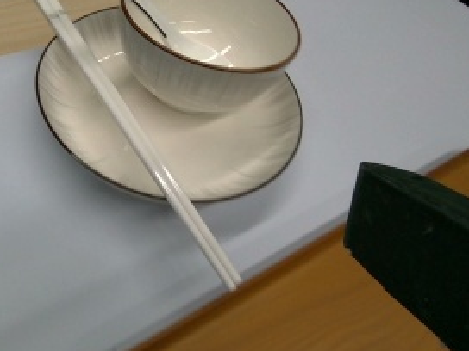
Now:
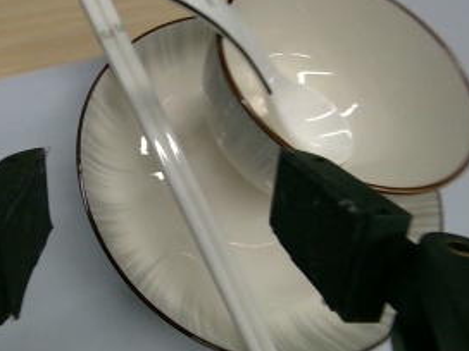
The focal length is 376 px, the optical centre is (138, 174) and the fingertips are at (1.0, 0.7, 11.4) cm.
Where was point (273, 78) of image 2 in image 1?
[168, 31]
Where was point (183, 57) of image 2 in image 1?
[112, 35]
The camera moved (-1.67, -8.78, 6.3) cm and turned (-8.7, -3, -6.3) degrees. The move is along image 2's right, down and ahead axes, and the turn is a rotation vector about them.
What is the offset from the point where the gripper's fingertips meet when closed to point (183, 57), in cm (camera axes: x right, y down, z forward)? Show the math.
Same point in image 1: (112, 35)
Lens distortion: small
Corrected for the turn = (112, 35) rotated by (8.7, 3, 6.3) degrees = (150, -35)
Disparity in y = -35 - 57 = -92 px
Pixels from centre = -35 - 174 = -209 px
Depth = (focal length * move down - pixels from centre * move ahead) / disparity = (376 * (-8.78) - (-209) * 6.3) / (-92) = (-3301.28 - (-1316.7)) / (-92) = -1984.58 / (-92) = 21.6 cm
Right of the camera = (x - centre x) * depth / focal length = (183 - 138) * 21.6 / 376 = 2.6 cm
Down from the camera = (y - centre y) * depth / focal length = (57 - 174) * 21.6 / 376 = -6.7 cm
Offset = (right, down, depth) - fingertips = (2.6, -6.7, 21.6) - (1.0, 0.7, 11.4) = (1.6, -7.4, 10.2) cm
Between the fingers? no
